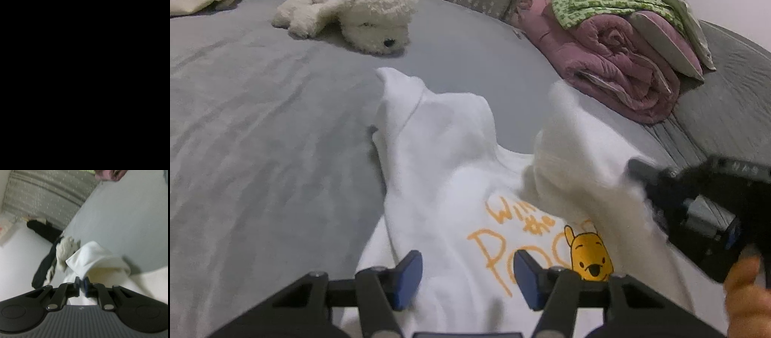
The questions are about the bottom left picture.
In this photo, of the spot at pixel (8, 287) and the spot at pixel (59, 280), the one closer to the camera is the spot at pixel (59, 280).
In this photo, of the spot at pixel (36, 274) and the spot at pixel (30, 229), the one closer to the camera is the spot at pixel (36, 274).
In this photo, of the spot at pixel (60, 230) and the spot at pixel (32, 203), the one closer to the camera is the spot at pixel (32, 203).
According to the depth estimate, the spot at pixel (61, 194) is 6.0 feet from the camera.
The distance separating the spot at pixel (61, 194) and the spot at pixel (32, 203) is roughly 2.6 feet.
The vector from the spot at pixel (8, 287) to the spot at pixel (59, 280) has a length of 4.9 feet.
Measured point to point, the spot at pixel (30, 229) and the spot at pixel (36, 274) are 6.3 feet apart.
